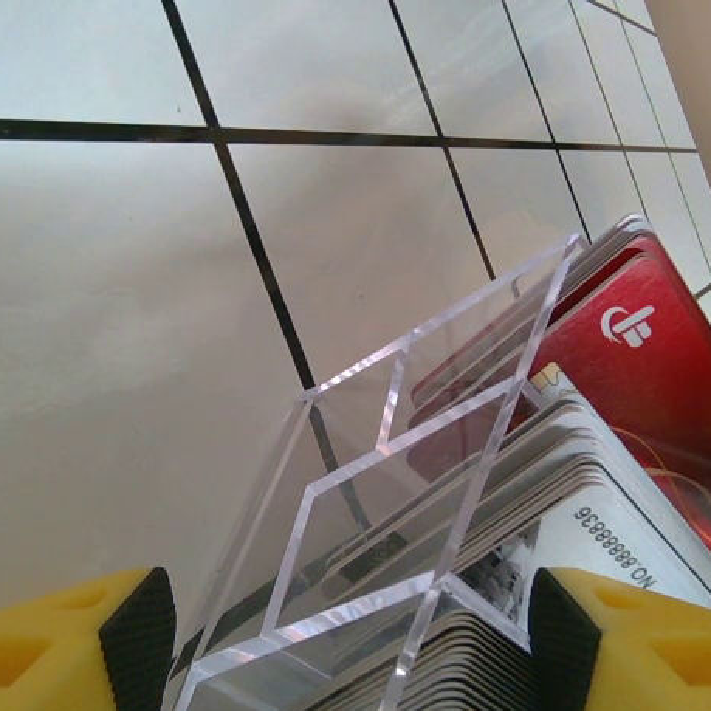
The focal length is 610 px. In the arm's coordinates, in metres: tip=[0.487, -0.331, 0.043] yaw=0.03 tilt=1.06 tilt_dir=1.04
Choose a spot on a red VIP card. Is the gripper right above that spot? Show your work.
Red VIP card: pixel (637, 344)
Where the gripper would land: (348, 598)
Offset right in the picture ~ 0.033 m
Offset up in the picture ~ 0.041 m
Picture right, in the arm's axes = (cos(yaw), sin(yaw)) = (cos(0.03), sin(0.03)) = (1.000, 0.030)
Picture up, in the arm's axes = (-sin(yaw), cos(yaw)) = (-0.030, 1.000)
Move = offset right * picture right + offset up * picture up = 0.033 * (1.000, 0.030) + 0.041 * (-0.030, 1.000) = (0.032, 0.042) m
New position = tip + move = (0.487, -0.331) + (0.032, 0.042) = (0.519, -0.289) m
Length of the move = sqrt(0.032**2 + 0.042**2) = 0.053 m
Lined up (within 0.02 m)? 0.053 >= 0.02, so no
